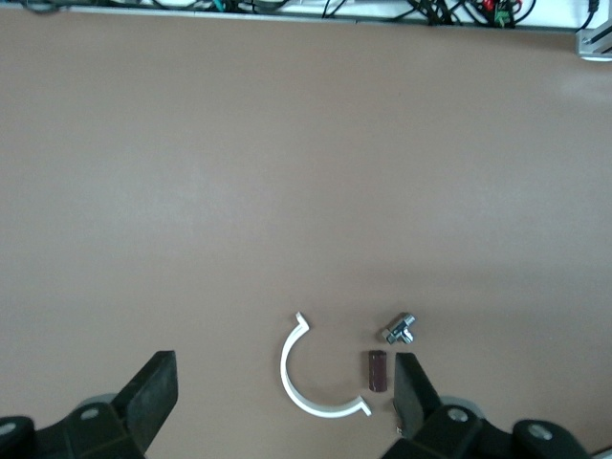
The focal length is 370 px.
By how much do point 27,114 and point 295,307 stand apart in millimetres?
541

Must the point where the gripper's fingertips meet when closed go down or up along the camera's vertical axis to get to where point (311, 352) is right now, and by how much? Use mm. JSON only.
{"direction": "down", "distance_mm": 136}

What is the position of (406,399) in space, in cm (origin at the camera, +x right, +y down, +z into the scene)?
(3.5, 5.9, 13.1)

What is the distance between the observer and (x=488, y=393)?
62.6 cm

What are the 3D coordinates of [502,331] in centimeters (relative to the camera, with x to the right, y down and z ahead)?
(32.9, 16.6, 62.6)

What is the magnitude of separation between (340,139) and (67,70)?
0.462m

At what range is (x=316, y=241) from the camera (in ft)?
2.020

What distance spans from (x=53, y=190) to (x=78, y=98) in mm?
158

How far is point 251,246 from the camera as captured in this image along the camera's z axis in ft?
2.010

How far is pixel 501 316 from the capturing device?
62.6cm

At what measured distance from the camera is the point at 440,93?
2.031ft

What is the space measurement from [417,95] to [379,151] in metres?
0.115

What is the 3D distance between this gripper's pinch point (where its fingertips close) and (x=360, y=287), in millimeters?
465

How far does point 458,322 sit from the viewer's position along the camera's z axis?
2.046 feet

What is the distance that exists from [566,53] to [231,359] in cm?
76.5

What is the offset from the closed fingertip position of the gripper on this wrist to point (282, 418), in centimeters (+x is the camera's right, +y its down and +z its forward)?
(-3.4, 24.7, 45.3)

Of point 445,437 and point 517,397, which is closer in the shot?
point 445,437

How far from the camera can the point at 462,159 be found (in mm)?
621

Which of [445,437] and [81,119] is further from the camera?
[81,119]

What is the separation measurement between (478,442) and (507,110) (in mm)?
656

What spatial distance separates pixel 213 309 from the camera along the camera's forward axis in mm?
612

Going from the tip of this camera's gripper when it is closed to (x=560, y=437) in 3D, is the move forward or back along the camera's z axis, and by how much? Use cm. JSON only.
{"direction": "back", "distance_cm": 7.1}

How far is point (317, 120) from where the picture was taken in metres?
0.614

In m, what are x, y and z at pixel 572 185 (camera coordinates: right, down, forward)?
(0.450, -0.081, 0.627)
